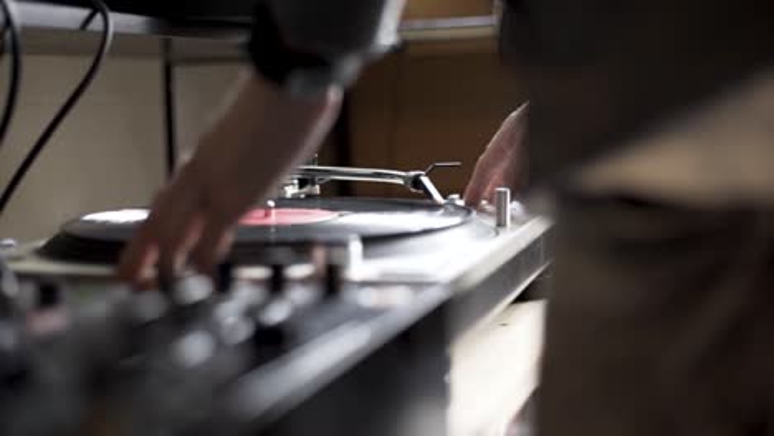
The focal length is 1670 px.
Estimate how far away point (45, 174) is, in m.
2.11
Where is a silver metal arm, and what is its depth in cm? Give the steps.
Position in the image: (371, 175)
Endpoints: (293, 174), (457, 165)
Apparent span = √((457 - 293)² + (174 - 165)²) = 164 px
Real span ≈ 15.2 cm
Depth = focal length × real span / apparent span = 1670 × 15.2 / 164 = 154.8 cm
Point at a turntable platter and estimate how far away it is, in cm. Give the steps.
Position in the image: (268, 225)
Endpoints: (43, 245), (473, 212)
Apparent span = √((473 - 43)² + (245 - 212)²) = 431 px
Real span ≈ 31.9 cm
Depth = focal length × real span / apparent span = 1670 × 31.9 / 431 = 123.6 cm
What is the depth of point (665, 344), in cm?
96.8
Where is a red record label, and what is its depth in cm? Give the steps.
Position in the image: (286, 217)
Endpoints: (240, 220), (338, 215)
Apparent span = √((338 - 240)² + (220 - 215)²) = 98 px
Real span ≈ 7.5 cm
Depth = focal length × real span / apparent span = 1670 × 7.5 / 98 = 127.8 cm
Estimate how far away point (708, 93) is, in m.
0.93
